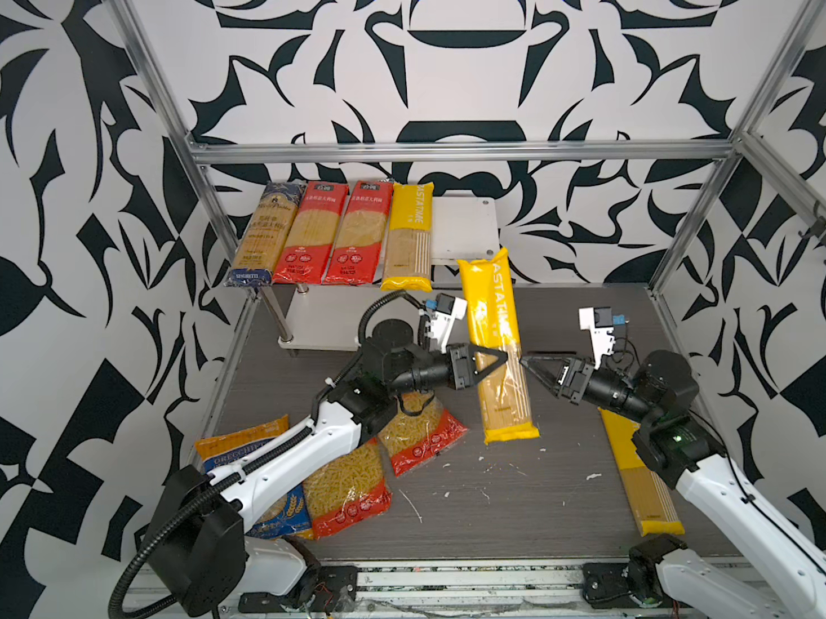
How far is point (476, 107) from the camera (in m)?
0.90
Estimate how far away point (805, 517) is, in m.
0.79
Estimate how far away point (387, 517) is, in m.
0.83
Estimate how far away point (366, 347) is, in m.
0.57
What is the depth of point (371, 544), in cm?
80.9
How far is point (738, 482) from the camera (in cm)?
50.2
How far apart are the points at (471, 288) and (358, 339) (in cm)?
20.9
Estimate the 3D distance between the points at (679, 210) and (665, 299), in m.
0.28
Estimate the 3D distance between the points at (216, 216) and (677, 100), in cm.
108.9
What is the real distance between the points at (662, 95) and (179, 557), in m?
1.12
